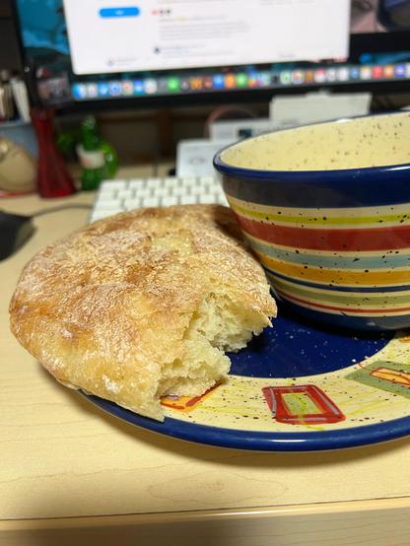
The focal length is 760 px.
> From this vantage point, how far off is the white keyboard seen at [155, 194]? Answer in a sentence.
The z-distance from the camera to the white keyboard seen at [155, 194] is 84.4 cm.
